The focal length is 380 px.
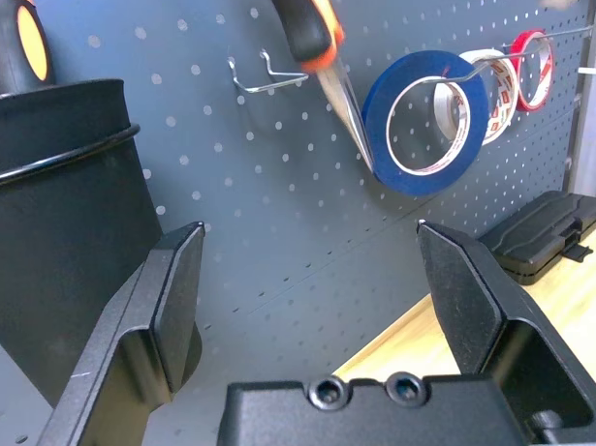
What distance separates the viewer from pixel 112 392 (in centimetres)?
7.1

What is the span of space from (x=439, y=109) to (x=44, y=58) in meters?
0.34

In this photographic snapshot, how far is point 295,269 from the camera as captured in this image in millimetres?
324

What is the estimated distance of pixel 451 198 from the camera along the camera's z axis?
46.3cm

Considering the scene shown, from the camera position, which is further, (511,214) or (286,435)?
(511,214)

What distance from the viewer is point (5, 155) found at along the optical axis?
0.358 ft

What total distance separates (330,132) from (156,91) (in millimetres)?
142

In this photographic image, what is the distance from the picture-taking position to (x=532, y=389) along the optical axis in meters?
0.08

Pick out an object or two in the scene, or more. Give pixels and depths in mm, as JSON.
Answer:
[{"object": "blue tape roll", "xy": [427, 123], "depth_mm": 386}]

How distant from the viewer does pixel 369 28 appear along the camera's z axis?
0.31 metres

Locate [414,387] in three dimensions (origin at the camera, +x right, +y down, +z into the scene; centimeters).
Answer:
(1.9, 2.7, 6.1)

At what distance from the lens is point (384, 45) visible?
328mm

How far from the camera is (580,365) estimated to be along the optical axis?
0.235ft

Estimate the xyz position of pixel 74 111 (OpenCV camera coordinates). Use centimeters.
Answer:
(-7.1, -3.6, 12.1)

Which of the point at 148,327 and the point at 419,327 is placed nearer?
the point at 148,327

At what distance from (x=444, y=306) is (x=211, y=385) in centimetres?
23.7

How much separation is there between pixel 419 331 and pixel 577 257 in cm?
27.9

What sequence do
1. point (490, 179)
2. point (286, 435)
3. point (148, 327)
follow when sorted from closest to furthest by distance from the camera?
1. point (286, 435)
2. point (148, 327)
3. point (490, 179)
